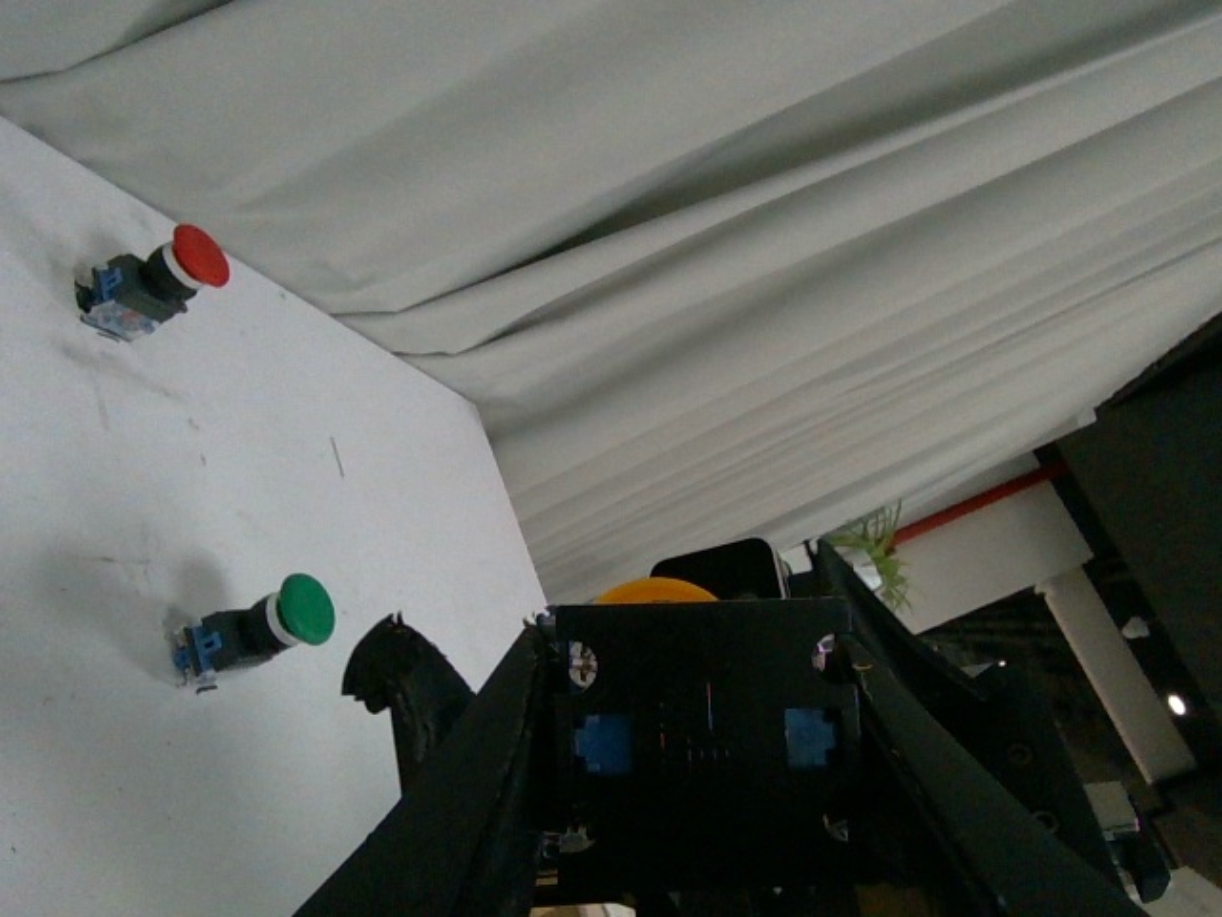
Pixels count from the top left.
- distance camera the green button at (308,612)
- 38.3 cm.
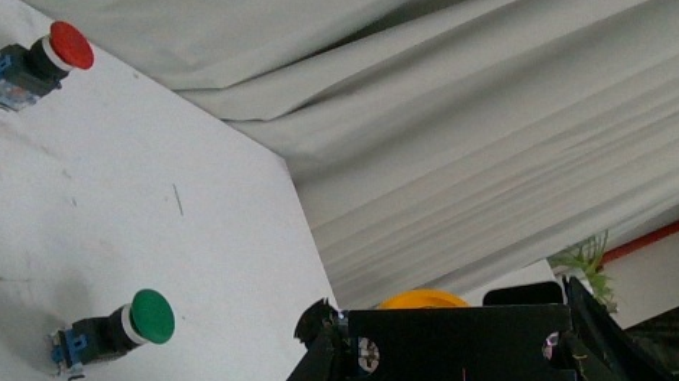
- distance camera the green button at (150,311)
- 37.8 cm.
